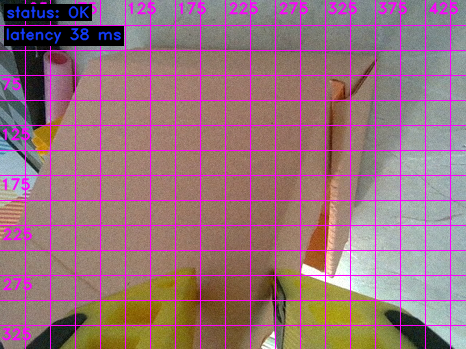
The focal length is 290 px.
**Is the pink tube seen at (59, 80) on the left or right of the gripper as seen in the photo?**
Left.

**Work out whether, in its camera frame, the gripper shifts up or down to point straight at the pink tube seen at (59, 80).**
Up.

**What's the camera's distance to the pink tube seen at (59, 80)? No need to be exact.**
27 cm.

